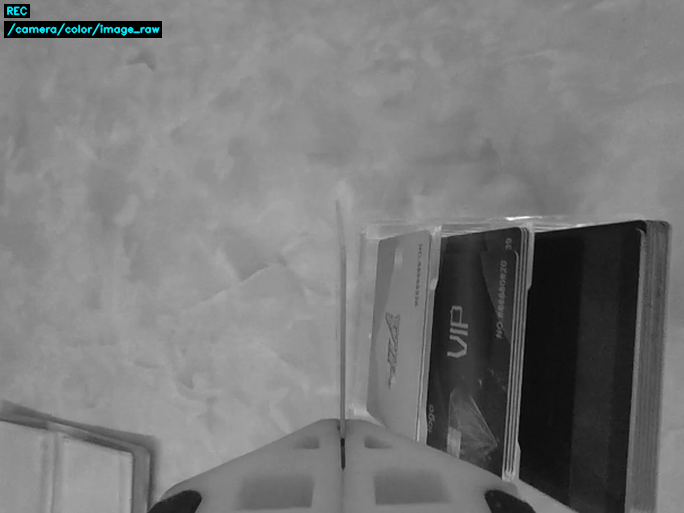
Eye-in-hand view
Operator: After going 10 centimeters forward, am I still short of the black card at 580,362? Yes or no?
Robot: No.
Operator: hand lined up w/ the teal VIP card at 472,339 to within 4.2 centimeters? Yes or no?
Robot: No.
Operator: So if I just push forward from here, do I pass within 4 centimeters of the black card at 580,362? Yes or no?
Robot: No.
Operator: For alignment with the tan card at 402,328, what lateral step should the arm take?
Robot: Right 2.7 centimeters.
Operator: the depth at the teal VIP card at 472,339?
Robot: 16.8 centimeters.
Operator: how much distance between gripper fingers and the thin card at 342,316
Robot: 14.0 centimeters.
